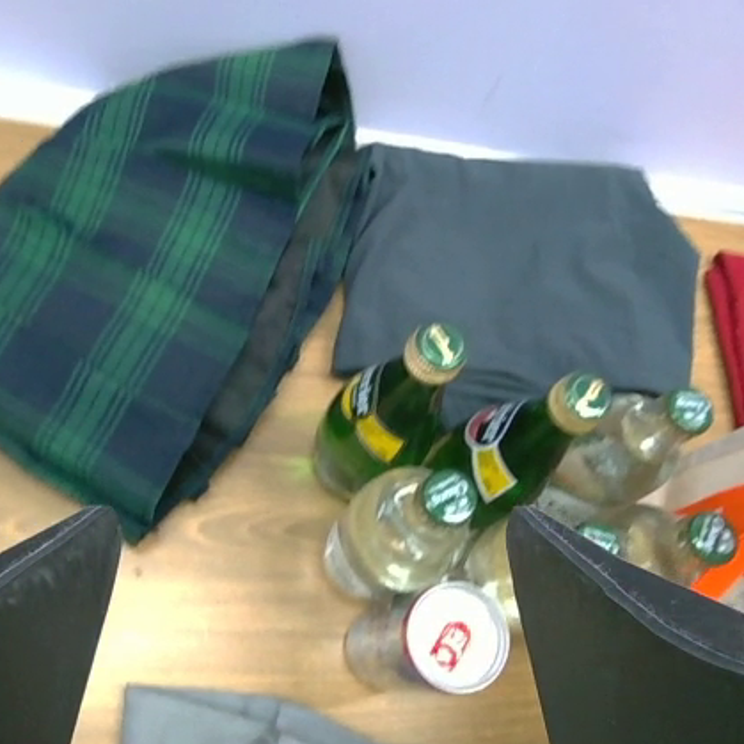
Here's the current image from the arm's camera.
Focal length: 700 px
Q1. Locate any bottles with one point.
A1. (428, 515)

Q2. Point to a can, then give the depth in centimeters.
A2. (453, 638), 33.3 centimetres

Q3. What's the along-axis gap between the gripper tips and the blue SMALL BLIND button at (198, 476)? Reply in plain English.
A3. The camera can't see the blue SMALL BLIND button from here.

